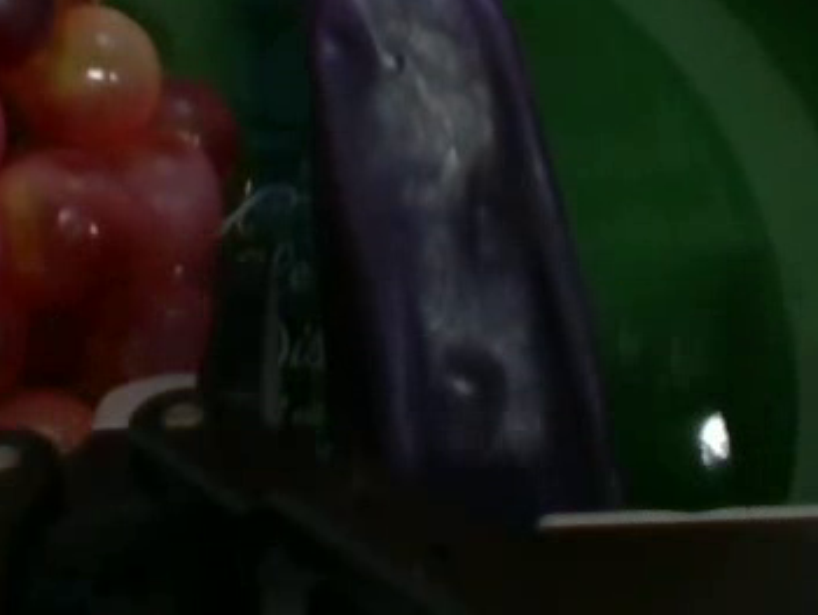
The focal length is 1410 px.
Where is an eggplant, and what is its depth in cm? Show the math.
Position in the image: (400, 85)
Endpoints: (313, 71), (511, 33)
Apparent span = √((511 − 313)² + (71 − 33)²) = 202 px
Real span ≈ 2.5 cm
Distance from the camera = focal length × real span ÷ apparent span = 1410 × 2.5 ÷ 202 = 17.5 cm
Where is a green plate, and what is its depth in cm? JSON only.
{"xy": [749, 36], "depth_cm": 23.4}
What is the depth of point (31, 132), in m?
0.188
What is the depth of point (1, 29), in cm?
18.3
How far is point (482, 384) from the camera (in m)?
0.168
